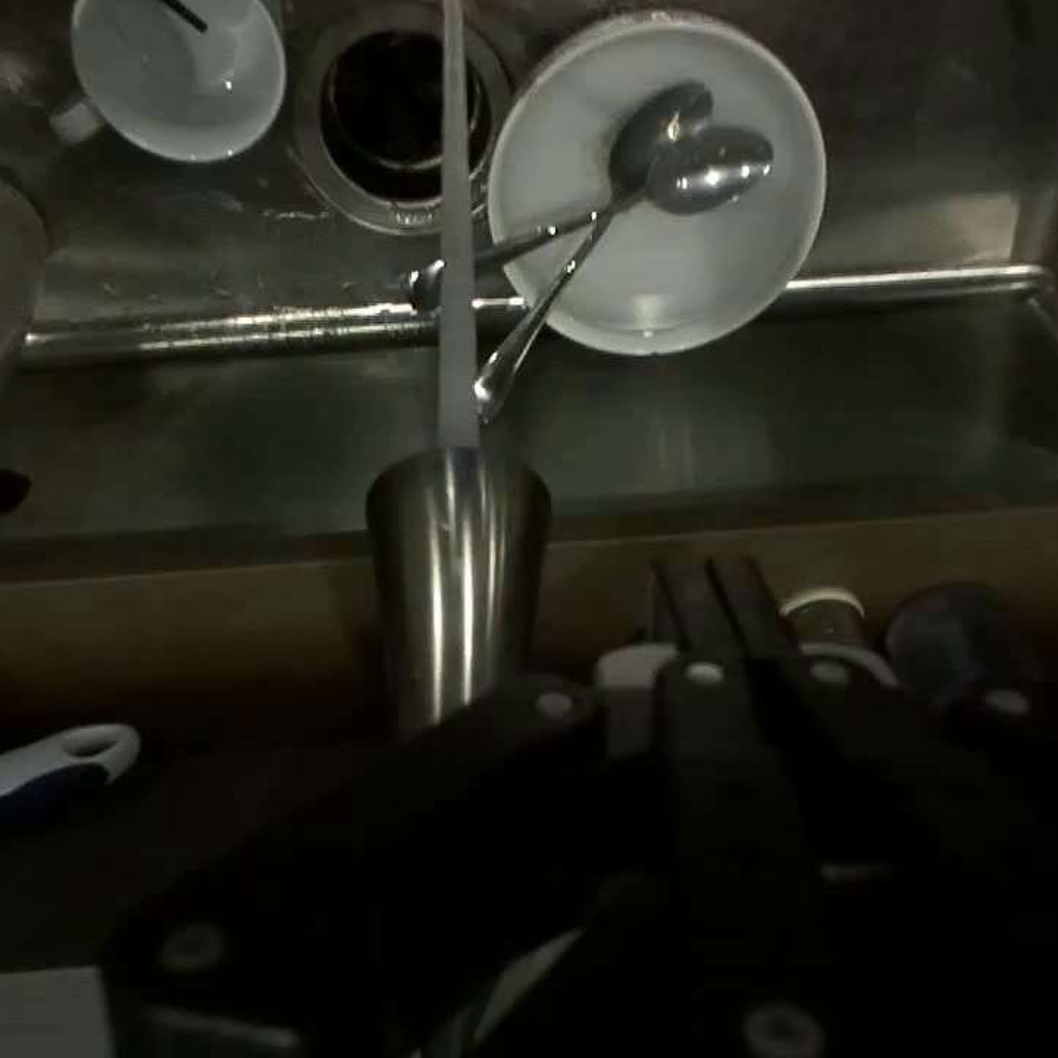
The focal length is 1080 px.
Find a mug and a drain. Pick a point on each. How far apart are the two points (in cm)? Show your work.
Mug: pixel (180, 78), depth ~ 52.4 cm
Drain: pixel (369, 100), depth ~ 57.3 cm
Difference across the image ~ 8.6 cm
Depth difference = 57.3 - 52.4 = 4.9 cm
Total distance = sqrt(difference across the image**2 + depth difference**2) = sqrt(8.6**2 + 4.9**2) = 9.9 cm
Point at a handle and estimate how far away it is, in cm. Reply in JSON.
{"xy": [36, 781], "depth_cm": 50.9}
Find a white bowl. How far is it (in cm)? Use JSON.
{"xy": [682, 274], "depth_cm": 59.7}
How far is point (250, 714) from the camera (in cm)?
57.1
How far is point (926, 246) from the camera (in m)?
0.621
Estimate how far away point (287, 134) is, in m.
0.581
